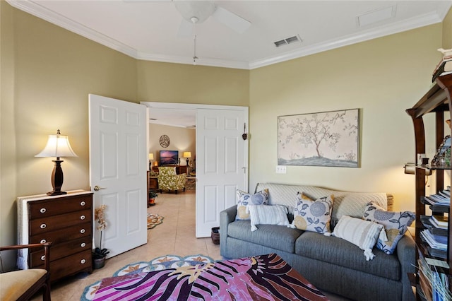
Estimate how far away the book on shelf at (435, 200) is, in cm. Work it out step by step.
Endpoints: (424, 199), (450, 200)
Physical size ≈ 16.9 cm
Size in pixels = √((450 - 424)² + (200 - 199)²) = 26 px
Focal length ≈ 220 px
Depth = focal length × physical size / size in pixels = 220 × 16.9 / 26 = 143.0 cm
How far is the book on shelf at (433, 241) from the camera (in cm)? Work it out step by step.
Endpoints: (420, 234), (447, 245)
Physical size ≈ 18.5 cm
Size in pixels = √((447 - 420)² + (245 - 234)²) = 29 px
Depth = focal length × physical size / size in pixels = 220 × 18.5 / 29 = 140.3 cm
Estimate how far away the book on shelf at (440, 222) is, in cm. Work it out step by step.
Endpoints: (430, 219), (448, 219)
Physical size ≈ 11.0 cm
Size in pixels = 448 - 430 = 18 px
Depth = focal length × physical size / size in pixels = 220 × 11.0 / 18 = 134.4 cm
